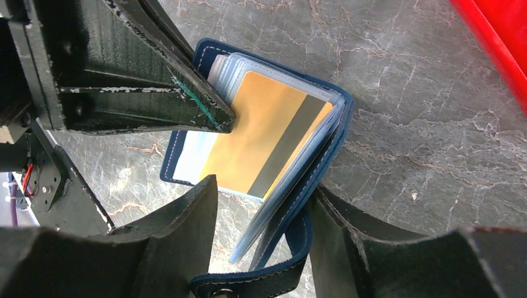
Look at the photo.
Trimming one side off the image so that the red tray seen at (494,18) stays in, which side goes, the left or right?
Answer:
left
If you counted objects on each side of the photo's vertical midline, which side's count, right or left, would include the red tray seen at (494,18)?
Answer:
right
